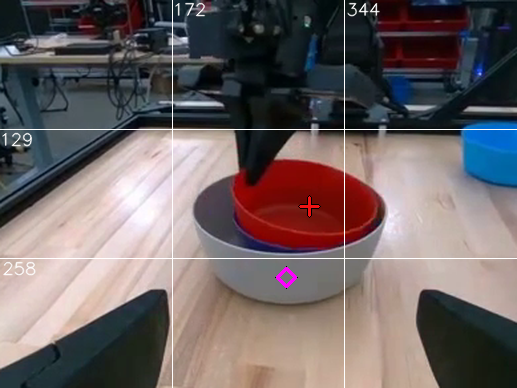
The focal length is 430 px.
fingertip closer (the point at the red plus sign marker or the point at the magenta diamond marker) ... The point at the magenta diamond marker
